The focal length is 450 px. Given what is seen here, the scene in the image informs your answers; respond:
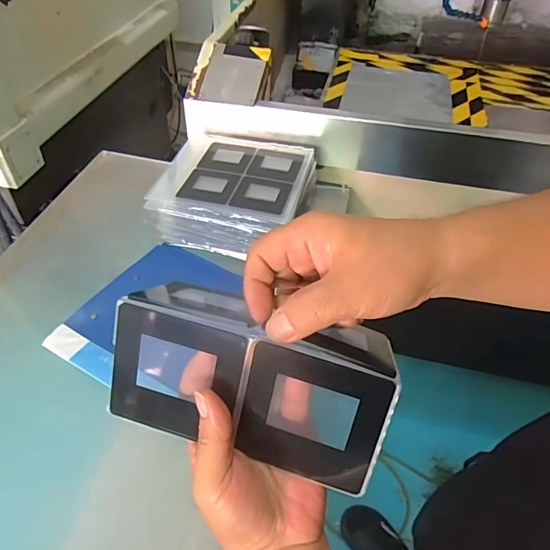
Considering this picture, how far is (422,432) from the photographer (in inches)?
51.95

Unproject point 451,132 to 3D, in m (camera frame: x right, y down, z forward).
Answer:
(0.291, -0.234, 0.748)

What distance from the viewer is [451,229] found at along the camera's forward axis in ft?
0.900

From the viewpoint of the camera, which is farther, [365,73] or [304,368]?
[365,73]

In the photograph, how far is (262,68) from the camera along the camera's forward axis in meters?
0.834

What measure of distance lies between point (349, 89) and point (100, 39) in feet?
3.091

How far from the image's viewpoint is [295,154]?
31.47 inches

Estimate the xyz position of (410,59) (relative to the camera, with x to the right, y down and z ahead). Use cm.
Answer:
(37.9, -60.3, 126.5)

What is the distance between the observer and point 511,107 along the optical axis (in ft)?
3.571

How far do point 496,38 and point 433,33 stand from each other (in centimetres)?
20.2

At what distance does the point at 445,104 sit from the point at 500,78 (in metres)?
0.218

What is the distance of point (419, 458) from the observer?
1285 mm

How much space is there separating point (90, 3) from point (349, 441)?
1.680 metres

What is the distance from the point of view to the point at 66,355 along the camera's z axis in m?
0.582

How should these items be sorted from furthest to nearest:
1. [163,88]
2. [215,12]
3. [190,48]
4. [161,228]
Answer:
[190,48]
[163,88]
[215,12]
[161,228]

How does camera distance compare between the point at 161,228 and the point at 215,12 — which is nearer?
the point at 161,228

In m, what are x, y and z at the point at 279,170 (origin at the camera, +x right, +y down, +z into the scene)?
(0.006, -0.174, 0.754)

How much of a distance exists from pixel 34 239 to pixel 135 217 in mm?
179

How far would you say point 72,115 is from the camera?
4.413ft

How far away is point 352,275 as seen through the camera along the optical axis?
0.249 m

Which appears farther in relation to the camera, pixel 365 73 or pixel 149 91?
pixel 149 91

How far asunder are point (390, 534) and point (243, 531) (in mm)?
1040

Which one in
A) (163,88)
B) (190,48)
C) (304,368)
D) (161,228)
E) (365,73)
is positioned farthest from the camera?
(190,48)
